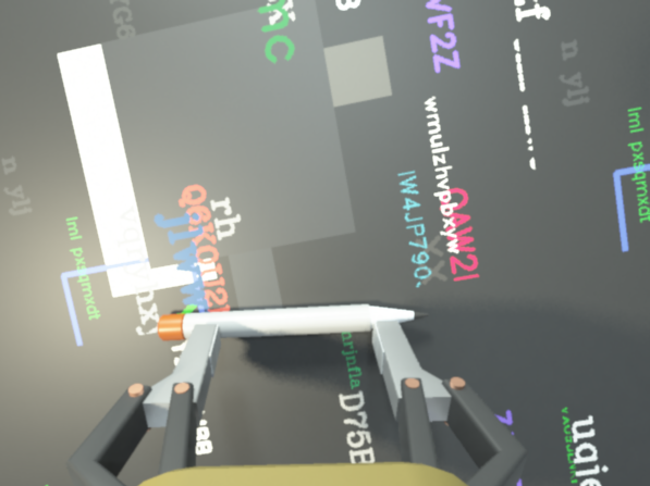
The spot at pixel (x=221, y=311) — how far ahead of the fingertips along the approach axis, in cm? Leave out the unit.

1.6

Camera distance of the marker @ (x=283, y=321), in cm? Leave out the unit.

18.5

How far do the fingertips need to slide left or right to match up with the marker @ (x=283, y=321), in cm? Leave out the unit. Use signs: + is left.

+0.5

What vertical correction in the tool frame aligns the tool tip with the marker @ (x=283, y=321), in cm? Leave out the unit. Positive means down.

-0.4

